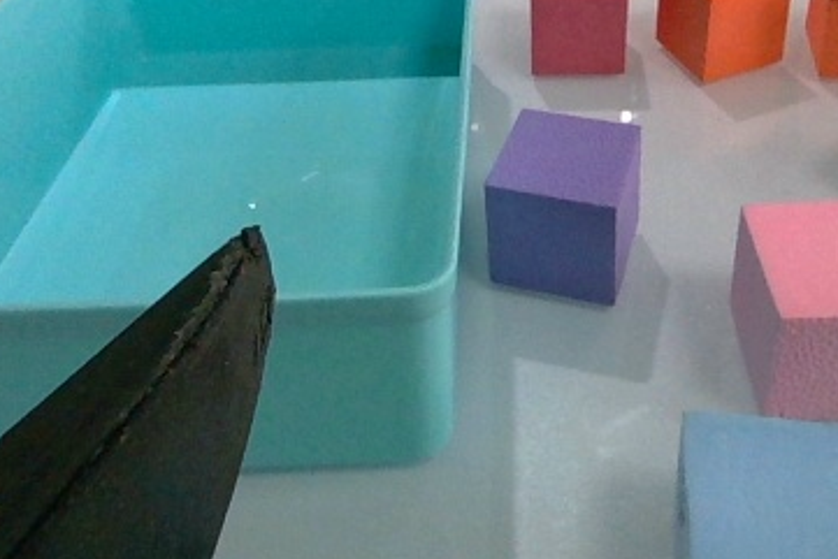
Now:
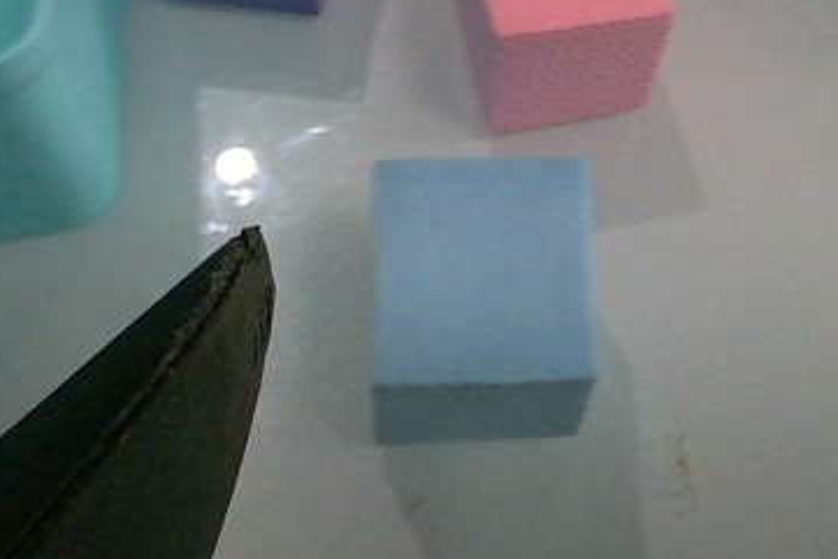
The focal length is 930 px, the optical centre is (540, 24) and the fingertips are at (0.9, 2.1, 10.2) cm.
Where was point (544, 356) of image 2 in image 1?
out of view
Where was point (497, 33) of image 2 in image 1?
[781, 316]
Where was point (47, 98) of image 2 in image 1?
[436, 333]
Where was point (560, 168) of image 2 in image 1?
out of view
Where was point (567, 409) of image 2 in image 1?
out of view
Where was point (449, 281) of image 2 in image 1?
[752, 521]
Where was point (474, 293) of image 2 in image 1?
[777, 528]
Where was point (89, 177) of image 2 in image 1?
[440, 416]
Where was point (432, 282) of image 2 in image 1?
[737, 520]
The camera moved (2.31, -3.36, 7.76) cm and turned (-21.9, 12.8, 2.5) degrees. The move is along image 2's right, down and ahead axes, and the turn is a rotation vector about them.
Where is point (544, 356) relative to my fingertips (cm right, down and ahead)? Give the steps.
In image 1: out of view, so can't triangulate
Estimated depth ≈ 22.2 cm
Right of the camera = (x - centre x) · depth / focal length = (544 - 540) · 22.2 / 930 = 0.1 cm
Down from the camera = (y - centre y) · depth / focal length = (356 - 24) · 22.2 / 930 = 7.9 cm
Offset = (right, down, depth) - fingertips = (0.1, 7.9, 22.2) - (0.9, 2.1, 10.2) = (-0.8, 5.8, 12.0) cm
Would closing now pinch that exact spot? no
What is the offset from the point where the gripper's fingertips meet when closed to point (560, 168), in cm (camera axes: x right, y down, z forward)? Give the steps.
In image 1: out of view, so can't triangulate
Estimated depth ≈ 25.2 cm
Right of the camera = (x - centre x) · depth / focal length = (560 - 540) · 25.2 / 930 = 0.5 cm
Down from the camera = (y - centre y) · depth / focal length = (168 - 24) · 25.2 / 930 = 3.9 cm
Offset = (right, down, depth) - fingertips = (0.5, 3.9, 25.2) - (0.9, 2.1, 10.2) = (-0.4, 1.8, 15.0) cm
Would closing now pinch that exact spot? no
